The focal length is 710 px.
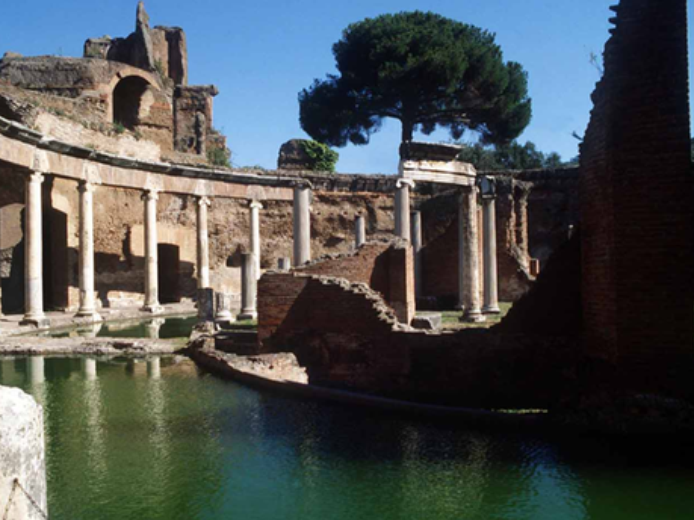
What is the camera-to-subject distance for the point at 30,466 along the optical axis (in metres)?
3.40

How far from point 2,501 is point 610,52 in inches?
279

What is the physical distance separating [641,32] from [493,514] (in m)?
5.10

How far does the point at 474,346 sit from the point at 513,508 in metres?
4.22

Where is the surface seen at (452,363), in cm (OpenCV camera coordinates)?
(141, 139, 966)

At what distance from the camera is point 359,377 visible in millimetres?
11077

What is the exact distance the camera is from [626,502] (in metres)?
5.47

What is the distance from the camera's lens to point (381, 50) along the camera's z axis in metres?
35.0

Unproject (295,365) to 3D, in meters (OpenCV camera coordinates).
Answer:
(-0.85, 1.72, 11.57)

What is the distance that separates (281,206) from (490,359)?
853 inches

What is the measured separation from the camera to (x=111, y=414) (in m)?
8.12

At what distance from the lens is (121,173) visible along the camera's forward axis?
21.9 meters

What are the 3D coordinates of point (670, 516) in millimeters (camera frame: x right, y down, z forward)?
(2294, 1826, 5216)

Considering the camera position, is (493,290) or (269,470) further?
(493,290)

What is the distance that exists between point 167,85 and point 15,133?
17.0m

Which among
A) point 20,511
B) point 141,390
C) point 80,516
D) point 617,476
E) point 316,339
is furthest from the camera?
point 316,339

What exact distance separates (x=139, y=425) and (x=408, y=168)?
13833mm

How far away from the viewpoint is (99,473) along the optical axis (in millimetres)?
5904

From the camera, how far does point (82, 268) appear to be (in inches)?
794

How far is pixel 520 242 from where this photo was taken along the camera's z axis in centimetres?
2639

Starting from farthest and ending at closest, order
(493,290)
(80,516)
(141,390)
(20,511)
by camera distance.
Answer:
(493,290) → (141,390) → (80,516) → (20,511)

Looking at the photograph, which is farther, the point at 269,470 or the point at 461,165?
the point at 461,165

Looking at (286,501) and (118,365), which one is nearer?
(286,501)
